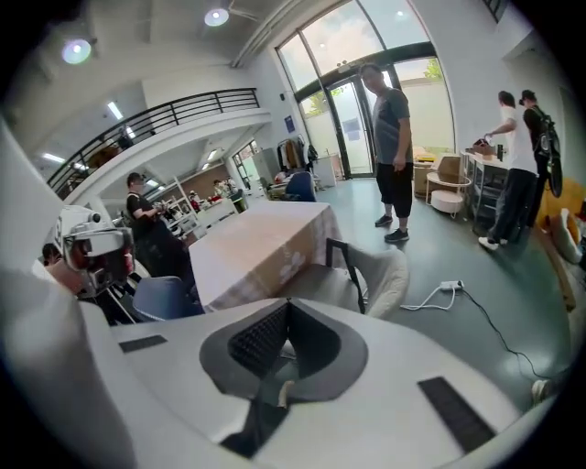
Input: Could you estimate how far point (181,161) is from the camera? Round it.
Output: 3.9 m from the camera.
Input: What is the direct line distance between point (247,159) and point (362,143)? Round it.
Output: The distance is about 4.8 m.
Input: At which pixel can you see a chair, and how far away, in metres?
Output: (377,274), 0.4 m
